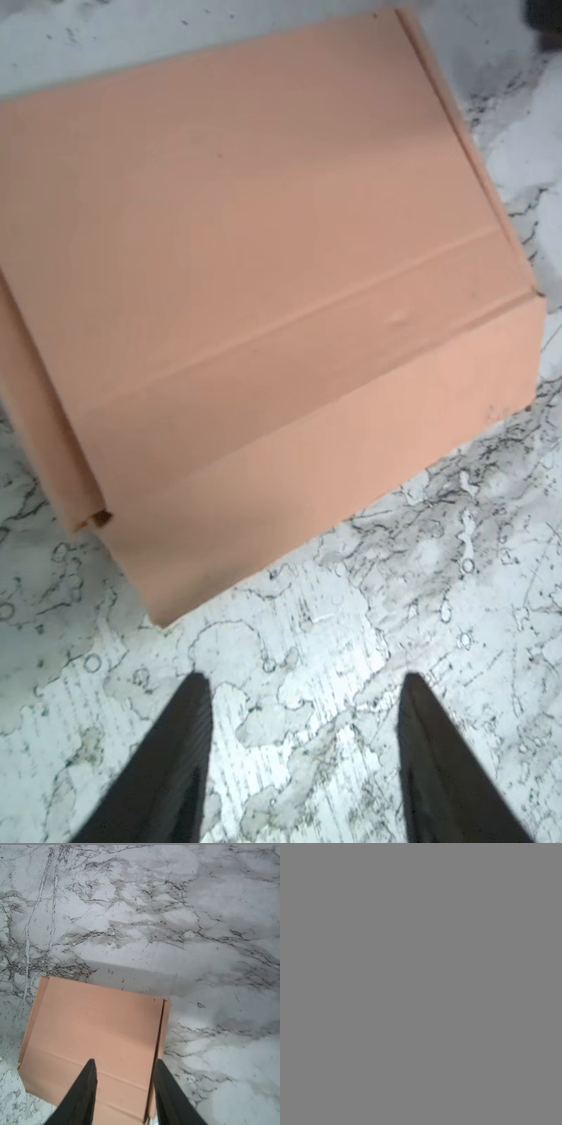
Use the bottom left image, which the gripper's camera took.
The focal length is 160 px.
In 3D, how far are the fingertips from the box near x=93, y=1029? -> 7.7 cm
